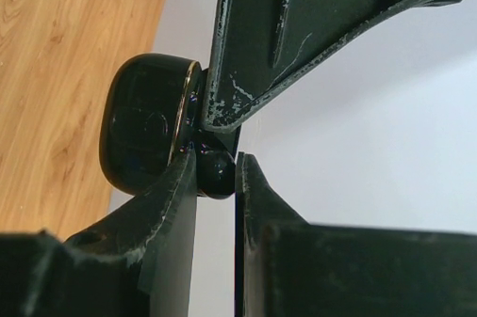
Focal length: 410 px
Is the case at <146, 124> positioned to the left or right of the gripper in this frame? left
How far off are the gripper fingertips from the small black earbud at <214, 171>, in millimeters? 4
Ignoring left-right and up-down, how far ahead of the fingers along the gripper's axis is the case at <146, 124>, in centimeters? 0.7
